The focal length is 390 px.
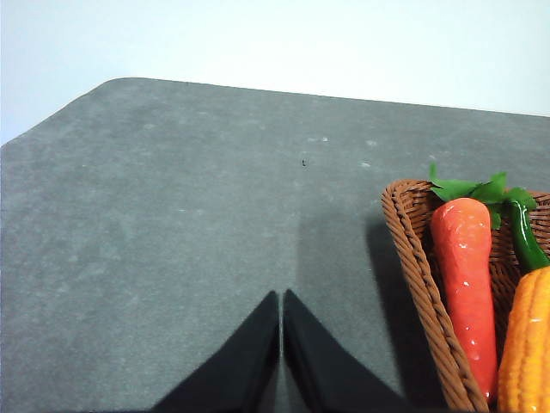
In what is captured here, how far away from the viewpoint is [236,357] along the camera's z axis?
0.08 m

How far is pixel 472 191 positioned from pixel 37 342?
0.33 meters

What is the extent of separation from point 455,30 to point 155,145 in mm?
524

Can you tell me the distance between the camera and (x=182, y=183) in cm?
41.9

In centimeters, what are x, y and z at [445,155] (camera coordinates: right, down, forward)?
(22.0, -7.0, 54.1)

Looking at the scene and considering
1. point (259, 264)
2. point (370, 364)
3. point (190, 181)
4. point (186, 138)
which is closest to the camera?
point (370, 364)

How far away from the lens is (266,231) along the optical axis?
0.36 metres

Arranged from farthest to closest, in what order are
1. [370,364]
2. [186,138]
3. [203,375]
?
1. [186,138]
2. [370,364]
3. [203,375]

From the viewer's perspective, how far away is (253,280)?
0.31 metres

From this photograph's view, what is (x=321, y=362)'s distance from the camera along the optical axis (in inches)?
3.23

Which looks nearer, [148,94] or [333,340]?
[333,340]

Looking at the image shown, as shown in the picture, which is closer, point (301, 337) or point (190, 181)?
point (301, 337)

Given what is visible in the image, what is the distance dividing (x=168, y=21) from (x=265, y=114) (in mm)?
238

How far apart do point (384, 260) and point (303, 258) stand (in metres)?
0.07

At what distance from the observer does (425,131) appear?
61.8cm

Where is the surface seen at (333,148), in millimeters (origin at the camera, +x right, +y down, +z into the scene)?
(65, -78, 531)

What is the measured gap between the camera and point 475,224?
274 mm

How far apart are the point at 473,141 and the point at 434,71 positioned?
6.83 inches

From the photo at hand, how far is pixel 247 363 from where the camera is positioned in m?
0.08

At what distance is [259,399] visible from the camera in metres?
0.08

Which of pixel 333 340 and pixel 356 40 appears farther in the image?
pixel 356 40

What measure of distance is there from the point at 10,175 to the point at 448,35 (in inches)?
26.10

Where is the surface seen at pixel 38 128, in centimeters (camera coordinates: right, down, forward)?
(-31.8, -9.9, 50.4)
